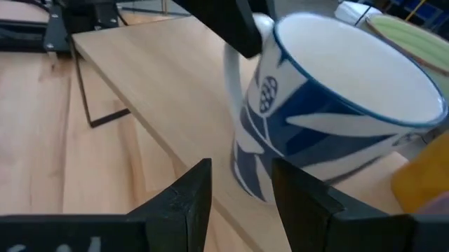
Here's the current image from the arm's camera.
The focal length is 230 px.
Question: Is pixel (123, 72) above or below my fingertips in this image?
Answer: above

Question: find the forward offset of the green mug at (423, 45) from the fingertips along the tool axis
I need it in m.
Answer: 0.104

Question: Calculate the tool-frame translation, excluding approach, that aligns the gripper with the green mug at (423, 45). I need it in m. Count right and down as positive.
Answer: (0.156, -0.054)

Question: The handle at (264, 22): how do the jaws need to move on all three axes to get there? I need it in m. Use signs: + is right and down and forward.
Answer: (0.012, -0.067, 0.043)

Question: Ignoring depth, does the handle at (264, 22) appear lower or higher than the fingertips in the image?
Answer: higher

